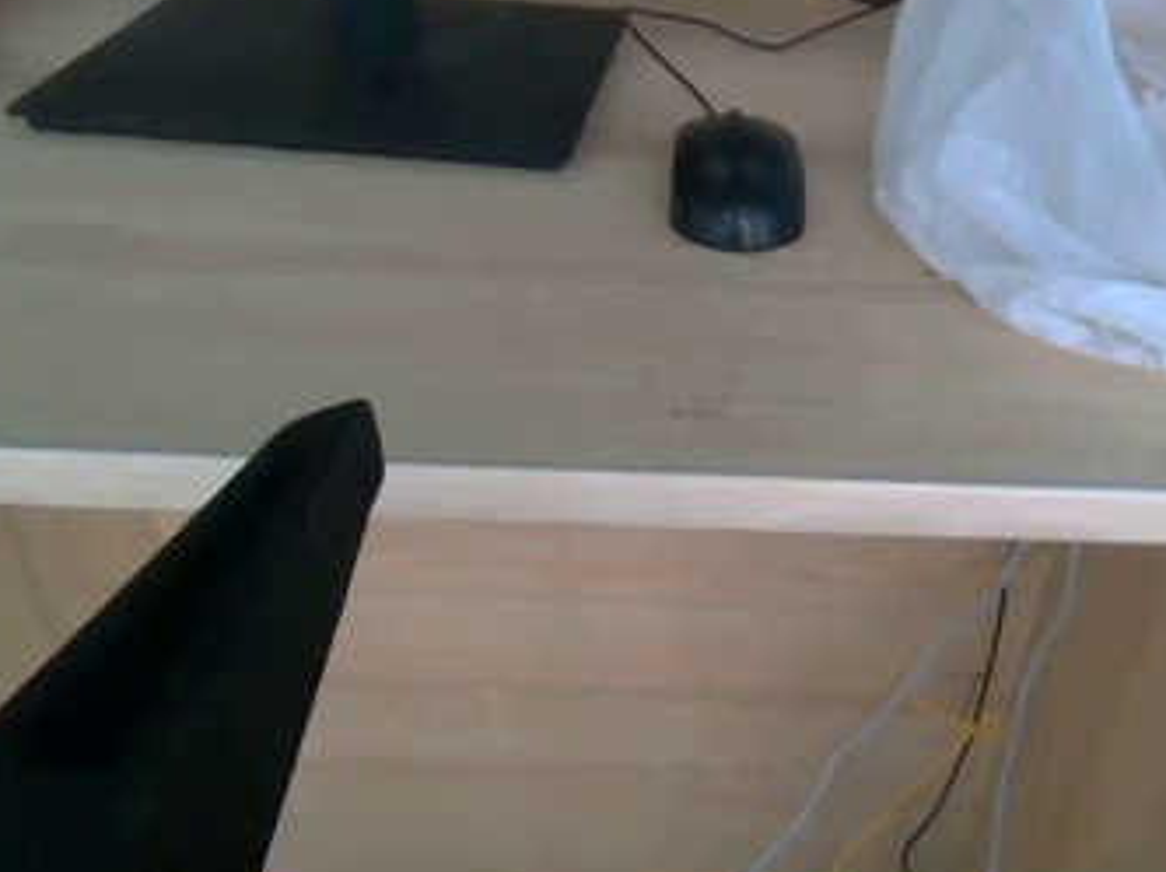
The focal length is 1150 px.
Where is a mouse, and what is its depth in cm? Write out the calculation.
Pixel: (737, 162)
Edge pixels: (674, 182), (803, 182)
Span in the image = 803 − 674 = 129 px
Physical span ≈ 4.7 cm
Depth = focal length × physical span / span in the image = 1150 × 4.7 / 129 = 41.9 cm
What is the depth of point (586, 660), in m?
1.005
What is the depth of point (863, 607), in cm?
97.1
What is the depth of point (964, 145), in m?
0.405
